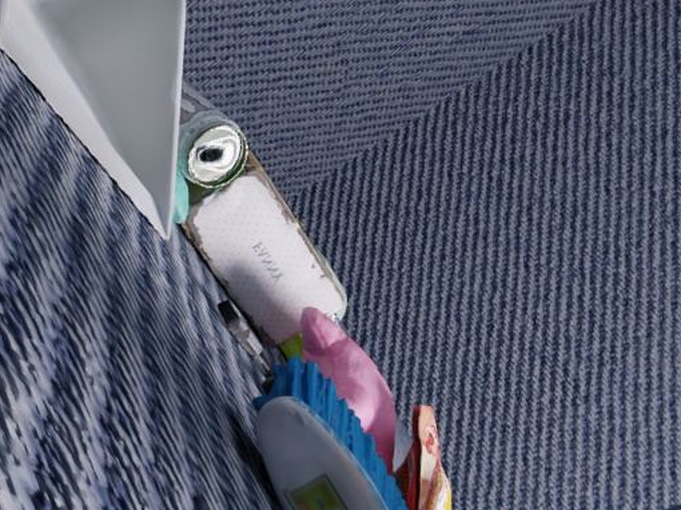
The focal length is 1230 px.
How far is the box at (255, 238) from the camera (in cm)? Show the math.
Edges: (241, 173), (340, 320)
Physical size ≈ 15.4 cm
Size in pixels = √((340 − 241)² + (320 − 173)²) = 177 px
Distance from the camera = focal length × physical size / size in pixels = 1230 × 15.4 / 177 = 107.0 cm
